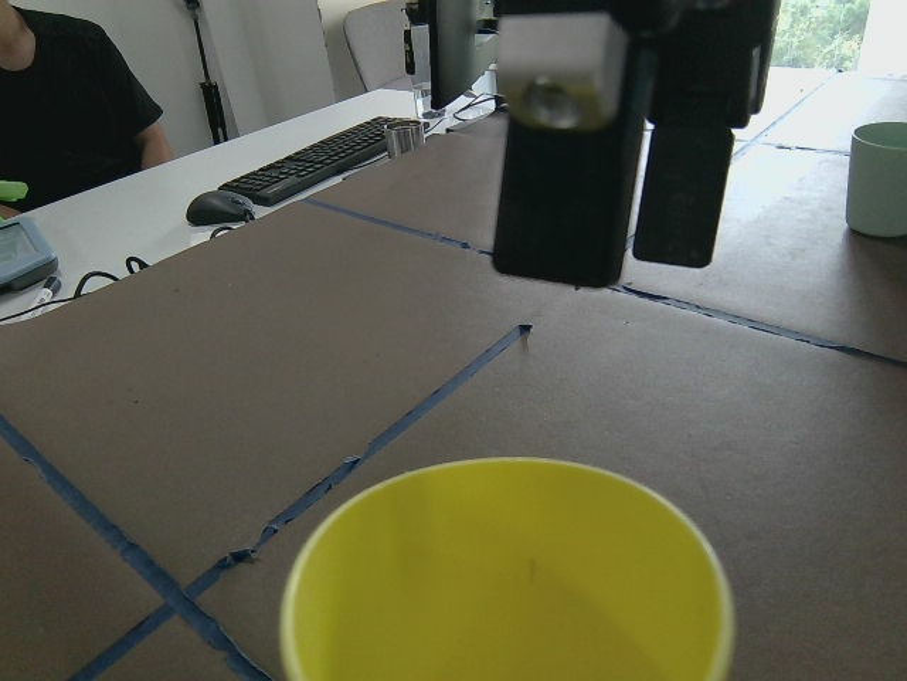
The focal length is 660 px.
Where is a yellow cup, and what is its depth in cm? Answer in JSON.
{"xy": [486, 568], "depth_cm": 13.3}
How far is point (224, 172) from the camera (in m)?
1.195
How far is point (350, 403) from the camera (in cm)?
46.1
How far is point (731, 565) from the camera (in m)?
0.321
